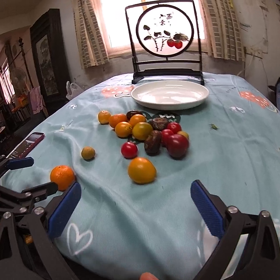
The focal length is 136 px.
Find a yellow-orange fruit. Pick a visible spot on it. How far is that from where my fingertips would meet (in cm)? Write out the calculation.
Where the fingertips would meet: pixel (137, 180), depth ≈ 12.9 cm
Yellow-orange fruit: pixel (141, 170), depth ≈ 18.5 cm
Ahead = object depth - fingertip depth = 18.5 - 12.9 = 5.6 cm
Right of the fingertips ≈ 0.6 cm
Down from the fingertips ≈ 0.1 cm
Straight-line distance = √(ahead² + right² + down²) = √(5.6² + 0.6² + 0.1²) = 5.6 cm
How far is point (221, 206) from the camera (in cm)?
6.8
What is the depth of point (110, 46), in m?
1.220
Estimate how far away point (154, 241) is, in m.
0.105
